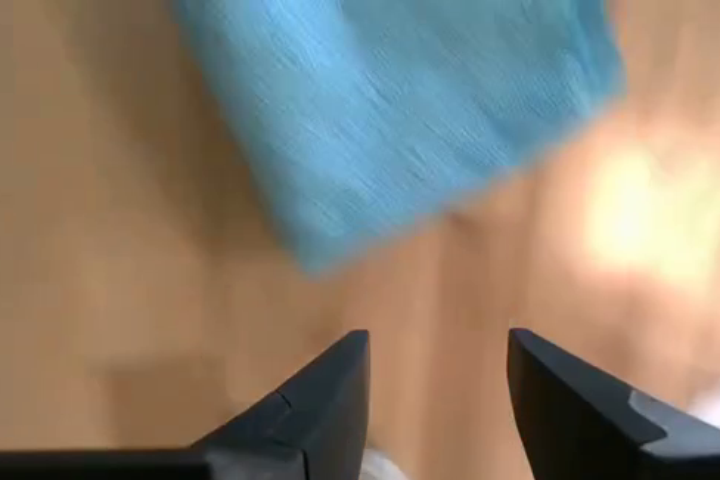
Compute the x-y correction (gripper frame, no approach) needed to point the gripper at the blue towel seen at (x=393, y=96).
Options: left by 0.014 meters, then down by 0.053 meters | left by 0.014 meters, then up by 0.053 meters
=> left by 0.014 meters, then up by 0.053 meters
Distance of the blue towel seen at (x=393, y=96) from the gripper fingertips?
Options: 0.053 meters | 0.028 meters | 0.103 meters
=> 0.103 meters
